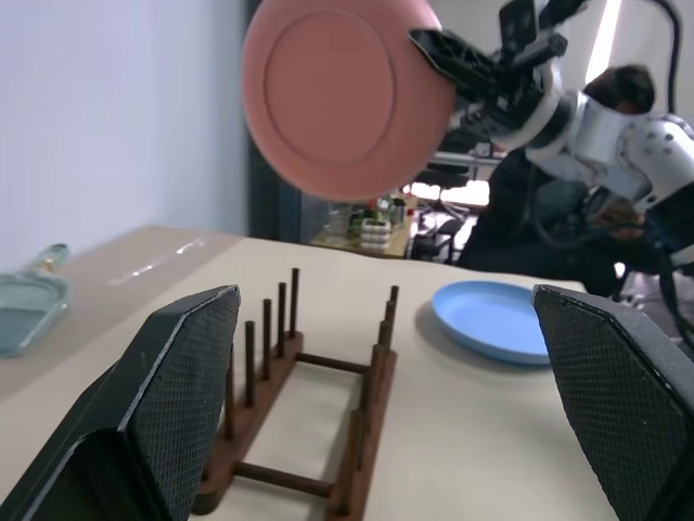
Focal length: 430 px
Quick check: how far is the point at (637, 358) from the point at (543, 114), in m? 0.306m
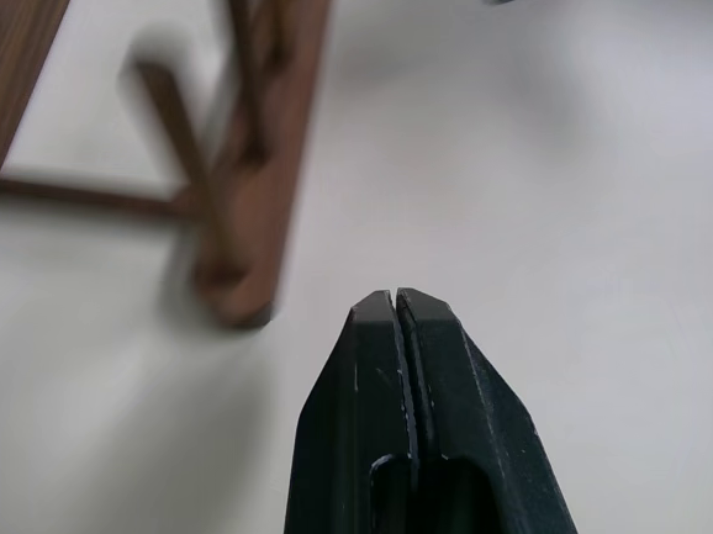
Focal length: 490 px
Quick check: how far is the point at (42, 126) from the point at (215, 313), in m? 0.089m
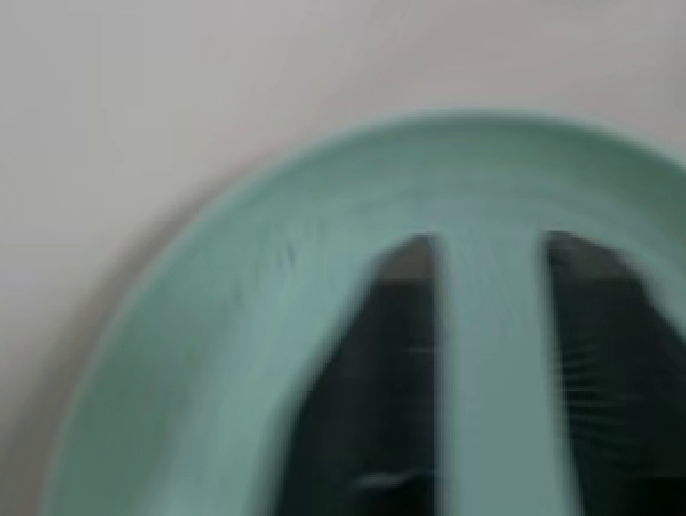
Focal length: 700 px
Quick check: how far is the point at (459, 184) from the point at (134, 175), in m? 0.081m
